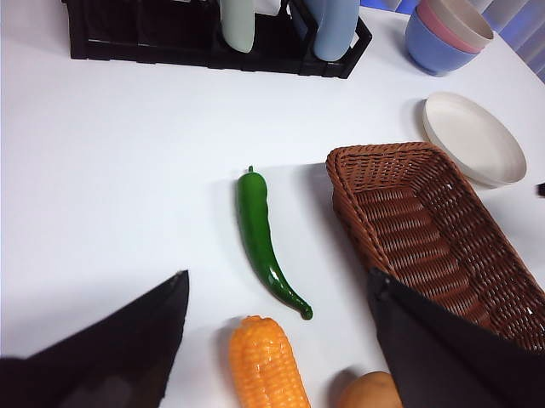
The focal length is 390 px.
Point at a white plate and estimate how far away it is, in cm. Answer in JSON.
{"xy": [473, 138], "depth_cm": 67.6}
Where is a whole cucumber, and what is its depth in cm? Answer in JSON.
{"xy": [262, 242], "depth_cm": 37.9}
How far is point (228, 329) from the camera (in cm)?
34.2
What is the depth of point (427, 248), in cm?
46.3
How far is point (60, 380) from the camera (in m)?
0.065
